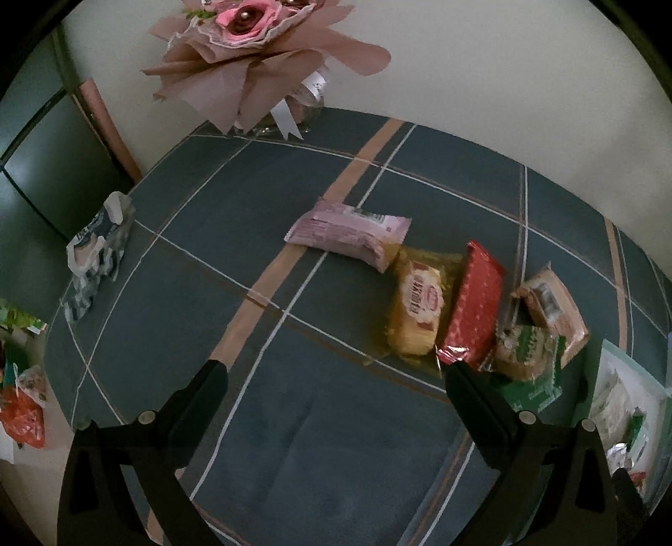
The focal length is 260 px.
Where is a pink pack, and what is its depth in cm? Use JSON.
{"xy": [350, 233], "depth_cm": 22.6}
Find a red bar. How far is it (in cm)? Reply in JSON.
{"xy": [475, 311], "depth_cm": 19.4}
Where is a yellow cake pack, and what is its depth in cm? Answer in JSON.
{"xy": [416, 308], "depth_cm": 18.1}
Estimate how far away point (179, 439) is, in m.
0.059
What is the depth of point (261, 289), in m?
0.246
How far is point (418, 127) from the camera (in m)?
0.358
